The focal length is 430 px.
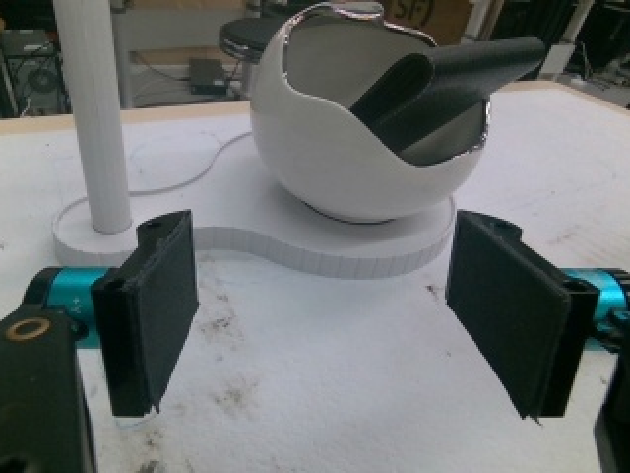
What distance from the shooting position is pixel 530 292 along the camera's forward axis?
0.08 m

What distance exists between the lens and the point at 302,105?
0.20m

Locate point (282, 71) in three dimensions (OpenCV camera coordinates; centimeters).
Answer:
(-1.6, -7.9, 20.6)

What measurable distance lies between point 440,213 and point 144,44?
1699 millimetres

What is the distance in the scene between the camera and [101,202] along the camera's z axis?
0.676 ft

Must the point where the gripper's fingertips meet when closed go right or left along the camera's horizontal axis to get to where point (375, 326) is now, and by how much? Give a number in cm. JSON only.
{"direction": "right", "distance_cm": 2.8}

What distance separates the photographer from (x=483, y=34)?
222.1 cm

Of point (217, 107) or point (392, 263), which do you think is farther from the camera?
point (217, 107)

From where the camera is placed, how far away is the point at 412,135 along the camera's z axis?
0.720 feet

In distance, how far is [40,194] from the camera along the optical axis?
9.93 inches

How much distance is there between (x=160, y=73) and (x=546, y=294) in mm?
2432

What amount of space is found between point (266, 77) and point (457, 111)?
10.1cm

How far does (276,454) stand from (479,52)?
0.18 meters

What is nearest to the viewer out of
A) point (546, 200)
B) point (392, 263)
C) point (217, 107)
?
point (392, 263)

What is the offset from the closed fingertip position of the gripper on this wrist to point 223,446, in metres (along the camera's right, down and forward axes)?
(-0.036, 0.070, 0.041)

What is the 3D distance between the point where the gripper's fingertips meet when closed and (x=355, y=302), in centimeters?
11.7

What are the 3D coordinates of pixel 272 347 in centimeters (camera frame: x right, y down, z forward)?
(-2.0, 5.1, 19.3)

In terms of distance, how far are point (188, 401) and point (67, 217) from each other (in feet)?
0.41

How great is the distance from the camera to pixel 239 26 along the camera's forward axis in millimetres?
1152

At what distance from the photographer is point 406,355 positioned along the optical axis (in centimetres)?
20.4

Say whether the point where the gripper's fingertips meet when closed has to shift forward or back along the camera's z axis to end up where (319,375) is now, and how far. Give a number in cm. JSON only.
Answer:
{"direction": "forward", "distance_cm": 7.3}

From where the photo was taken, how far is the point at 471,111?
262 millimetres

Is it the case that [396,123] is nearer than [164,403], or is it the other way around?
[164,403]

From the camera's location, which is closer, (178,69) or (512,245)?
(512,245)

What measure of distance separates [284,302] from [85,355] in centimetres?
9.4

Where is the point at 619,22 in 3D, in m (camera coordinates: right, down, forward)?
(2.344, -1.654, 3.458)

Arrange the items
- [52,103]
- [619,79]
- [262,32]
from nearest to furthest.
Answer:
[262,32], [52,103], [619,79]
